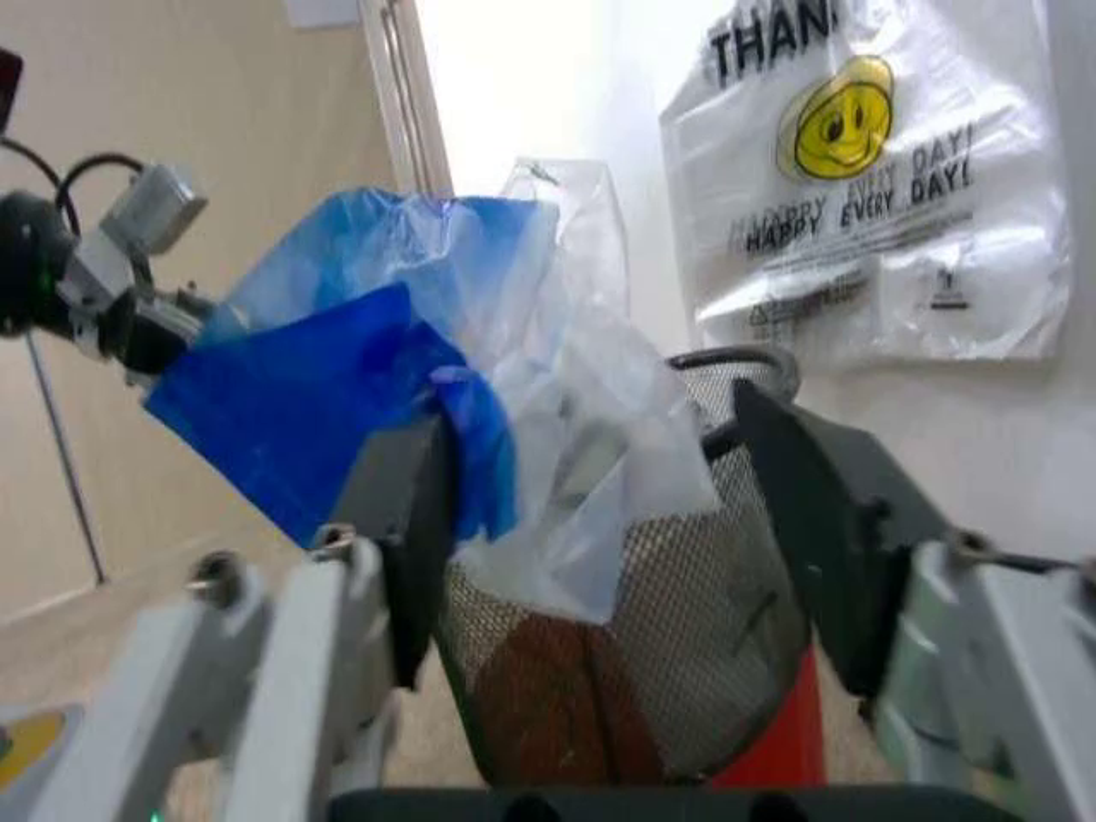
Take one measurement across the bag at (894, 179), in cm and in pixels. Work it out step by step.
Real size ≈ 31.0 cm
Opposite edges: (670, 187), (1061, 174)
Apparent size = √((1061 - 670)² + (187 - 174)²) = 391 px
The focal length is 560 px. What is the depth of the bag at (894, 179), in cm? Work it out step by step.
Distance = focal length × real size / apparent size = 560 × 31.0 / 391 = 44.4 cm
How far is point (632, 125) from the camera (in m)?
0.73
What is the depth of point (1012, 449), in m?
0.47
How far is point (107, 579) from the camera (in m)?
1.70
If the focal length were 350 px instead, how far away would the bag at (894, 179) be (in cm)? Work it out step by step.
Distance = focal length × real size / apparent size = 350 × 31.0 / 391 = 27.7 cm
